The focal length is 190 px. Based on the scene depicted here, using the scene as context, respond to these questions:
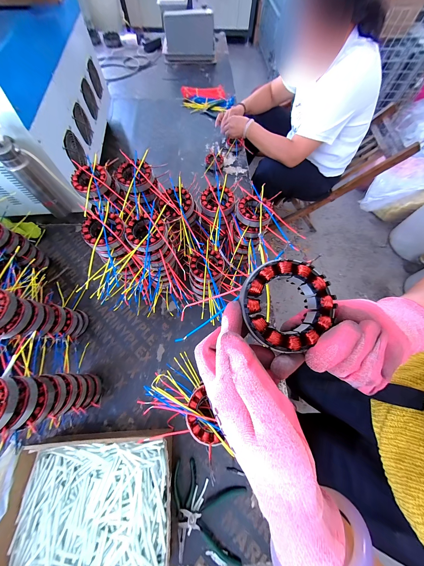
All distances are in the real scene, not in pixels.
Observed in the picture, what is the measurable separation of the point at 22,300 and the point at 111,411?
0.352 m

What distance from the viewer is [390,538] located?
335 mm

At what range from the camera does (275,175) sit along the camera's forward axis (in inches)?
35.22

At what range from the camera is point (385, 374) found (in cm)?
17.1

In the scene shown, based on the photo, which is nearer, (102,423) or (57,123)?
(102,423)

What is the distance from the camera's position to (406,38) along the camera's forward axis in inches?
43.16

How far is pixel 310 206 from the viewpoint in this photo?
3.761 feet

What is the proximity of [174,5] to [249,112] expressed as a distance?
31.82 inches

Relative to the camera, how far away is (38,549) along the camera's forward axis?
36.8 cm

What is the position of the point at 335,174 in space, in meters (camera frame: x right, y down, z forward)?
(0.618, -0.544, 0.971)

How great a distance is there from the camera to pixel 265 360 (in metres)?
0.179

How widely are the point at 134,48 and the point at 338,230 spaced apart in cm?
186.5

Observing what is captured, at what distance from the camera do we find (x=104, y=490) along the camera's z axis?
40.0cm

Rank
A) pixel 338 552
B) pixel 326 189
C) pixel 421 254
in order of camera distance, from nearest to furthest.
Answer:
1. pixel 338 552
2. pixel 326 189
3. pixel 421 254

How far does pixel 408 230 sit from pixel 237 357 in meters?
1.635

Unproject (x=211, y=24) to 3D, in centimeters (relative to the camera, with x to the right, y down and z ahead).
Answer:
(-0.5, -157.1, 117.9)

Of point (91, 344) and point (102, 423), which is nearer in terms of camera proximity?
point (102, 423)

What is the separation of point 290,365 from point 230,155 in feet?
3.308

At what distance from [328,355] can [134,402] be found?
21.90 inches

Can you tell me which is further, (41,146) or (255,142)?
(255,142)

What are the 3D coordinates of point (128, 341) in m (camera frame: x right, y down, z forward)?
(-0.256, 0.179, 0.594)

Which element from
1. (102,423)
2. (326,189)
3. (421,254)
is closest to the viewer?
(102,423)

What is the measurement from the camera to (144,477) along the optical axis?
1.335 feet
